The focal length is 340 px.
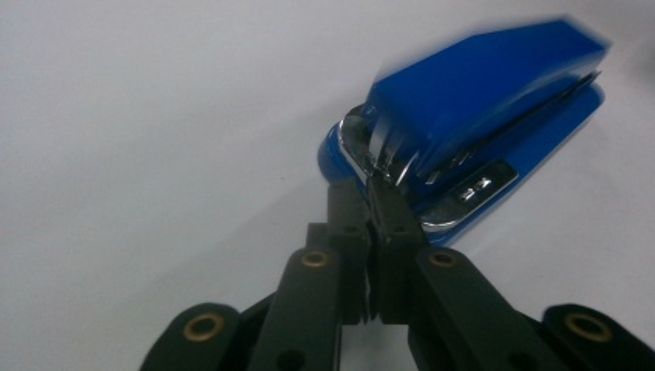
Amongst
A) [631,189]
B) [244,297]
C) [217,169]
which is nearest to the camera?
[244,297]

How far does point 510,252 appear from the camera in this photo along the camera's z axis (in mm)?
117

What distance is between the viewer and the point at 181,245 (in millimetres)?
102

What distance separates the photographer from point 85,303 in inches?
3.55

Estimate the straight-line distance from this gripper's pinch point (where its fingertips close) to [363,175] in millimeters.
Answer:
18

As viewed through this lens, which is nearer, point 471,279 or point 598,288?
point 471,279

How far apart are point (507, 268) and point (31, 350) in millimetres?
139

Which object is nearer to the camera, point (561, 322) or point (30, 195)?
point (561, 322)

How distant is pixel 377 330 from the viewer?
0.320 feet

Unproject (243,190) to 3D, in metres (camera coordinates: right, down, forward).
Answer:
(-0.029, 0.002, 0.115)

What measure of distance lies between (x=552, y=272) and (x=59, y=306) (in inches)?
5.99

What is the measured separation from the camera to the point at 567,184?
138 millimetres

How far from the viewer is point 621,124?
16.4 centimetres

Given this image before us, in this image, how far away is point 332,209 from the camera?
81 millimetres

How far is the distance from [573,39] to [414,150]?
0.296ft

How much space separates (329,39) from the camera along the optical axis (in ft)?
0.541

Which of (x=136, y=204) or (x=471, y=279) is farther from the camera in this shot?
(x=136, y=204)

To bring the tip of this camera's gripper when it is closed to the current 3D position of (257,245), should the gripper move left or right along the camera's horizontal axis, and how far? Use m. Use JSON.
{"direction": "left", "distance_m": 0.032}

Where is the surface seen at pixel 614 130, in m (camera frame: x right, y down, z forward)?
(0.139, -0.027, 0.161)

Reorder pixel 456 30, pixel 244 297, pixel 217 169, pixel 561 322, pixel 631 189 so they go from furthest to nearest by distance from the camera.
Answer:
pixel 456 30, pixel 631 189, pixel 217 169, pixel 244 297, pixel 561 322

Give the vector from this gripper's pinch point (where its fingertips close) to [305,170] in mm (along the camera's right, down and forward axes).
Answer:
(-18, -13, 9)

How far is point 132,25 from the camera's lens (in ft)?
0.490

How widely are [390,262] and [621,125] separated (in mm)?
168

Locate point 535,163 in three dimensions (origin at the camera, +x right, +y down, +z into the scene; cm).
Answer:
(8.1, -0.9, 13.0)

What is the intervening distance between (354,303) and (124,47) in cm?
14.3

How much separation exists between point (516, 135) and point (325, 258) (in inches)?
3.95

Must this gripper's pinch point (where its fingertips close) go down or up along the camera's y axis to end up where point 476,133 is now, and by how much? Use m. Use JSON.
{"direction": "up", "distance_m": 0.023}
